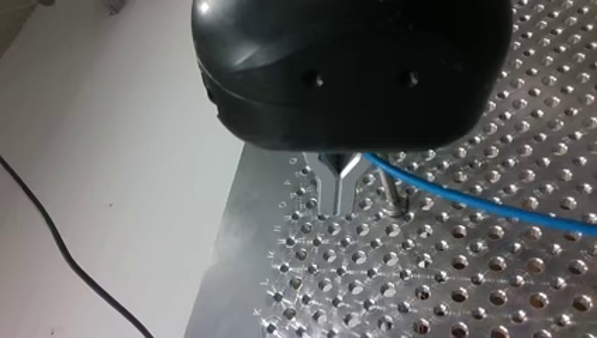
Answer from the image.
Is the distance from the camera to the thin post at (390, 193) greater than the distance to the spot at pixel (126, 199)? Answer yes or no.
=> no
hey which is further back, the spot at pixel (459, 275) or the spot at pixel (113, 14)
=> the spot at pixel (113, 14)
camera to the spot at pixel (82, 290) distance pls
=> 1.240 m
Camera distance of the spot at pixel (521, 275)?
=> 0.239 m
